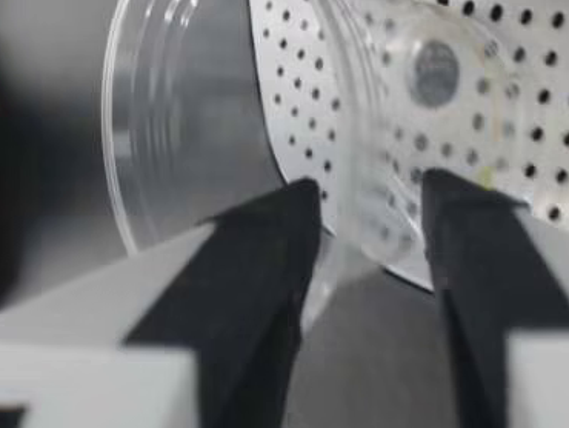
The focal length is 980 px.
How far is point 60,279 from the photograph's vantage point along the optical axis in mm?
510

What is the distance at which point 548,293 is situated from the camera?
0.08 m

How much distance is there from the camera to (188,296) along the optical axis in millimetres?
81

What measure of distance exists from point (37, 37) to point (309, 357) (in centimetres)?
25.2

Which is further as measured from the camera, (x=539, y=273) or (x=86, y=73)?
(x=86, y=73)

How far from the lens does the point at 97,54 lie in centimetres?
45.4

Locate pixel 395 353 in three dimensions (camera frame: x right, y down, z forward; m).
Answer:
(0.035, 0.044, 0.310)

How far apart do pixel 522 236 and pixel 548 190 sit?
13.6 centimetres

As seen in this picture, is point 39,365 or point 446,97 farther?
point 446,97

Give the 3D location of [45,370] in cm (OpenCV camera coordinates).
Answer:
(-1.6, 1.1, 6.7)

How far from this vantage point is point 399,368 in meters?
0.31

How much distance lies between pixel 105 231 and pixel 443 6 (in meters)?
0.26

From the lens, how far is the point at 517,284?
0.260ft

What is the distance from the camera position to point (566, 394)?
0.06 metres

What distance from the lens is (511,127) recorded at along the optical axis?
0.745 feet

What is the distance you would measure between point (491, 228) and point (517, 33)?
14.0 centimetres

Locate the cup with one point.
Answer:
[199,99]

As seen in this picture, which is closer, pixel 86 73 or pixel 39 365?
pixel 39 365
